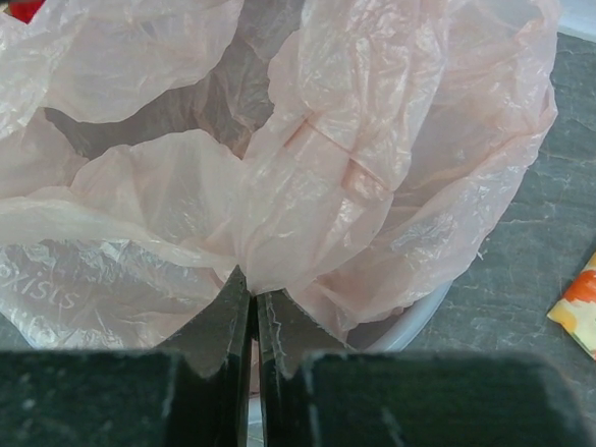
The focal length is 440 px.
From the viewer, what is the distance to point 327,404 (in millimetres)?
32

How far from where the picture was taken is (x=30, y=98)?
14.3 centimetres

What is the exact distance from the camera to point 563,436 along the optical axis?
0.032m

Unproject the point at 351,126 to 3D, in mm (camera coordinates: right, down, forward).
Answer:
(14, -25, 116)

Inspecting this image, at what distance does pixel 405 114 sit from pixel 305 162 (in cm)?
2.9

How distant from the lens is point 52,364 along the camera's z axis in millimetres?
32

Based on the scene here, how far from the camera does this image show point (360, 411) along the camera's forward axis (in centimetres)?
3.2

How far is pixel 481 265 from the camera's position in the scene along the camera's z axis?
1.543 ft

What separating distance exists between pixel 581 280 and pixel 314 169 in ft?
1.411

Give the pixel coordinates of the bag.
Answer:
[165, 181]

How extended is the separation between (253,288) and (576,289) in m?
0.428

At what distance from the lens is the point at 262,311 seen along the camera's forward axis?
102 millimetres

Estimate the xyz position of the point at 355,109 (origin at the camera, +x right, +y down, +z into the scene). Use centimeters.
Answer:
(1.5, -3.0, 11.6)

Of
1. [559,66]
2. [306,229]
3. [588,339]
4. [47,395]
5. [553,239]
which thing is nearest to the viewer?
[47,395]

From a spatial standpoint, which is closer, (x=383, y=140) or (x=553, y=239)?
(x=383, y=140)

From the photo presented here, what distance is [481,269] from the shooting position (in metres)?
0.469

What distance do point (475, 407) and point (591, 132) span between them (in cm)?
60.0

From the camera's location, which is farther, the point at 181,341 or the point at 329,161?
the point at 329,161
